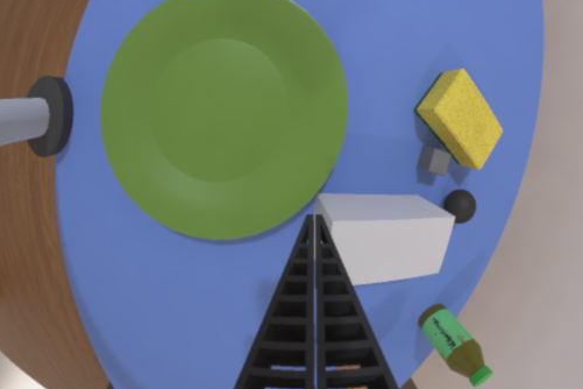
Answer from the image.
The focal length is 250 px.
The left-right offset of the plate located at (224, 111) with respect to the end effector is 7.7 cm to the left.
To center the bottle located at (454, 344) on the tool axis, the gripper moves 18.0 cm to the right and 21.8 cm down.
The horizontal and vertical correction to target the box located at (385, 234) is 5.4 cm to the right and 4.1 cm down.
The off-center distance of the ball from the gripper centerline is 15.4 cm to the right.
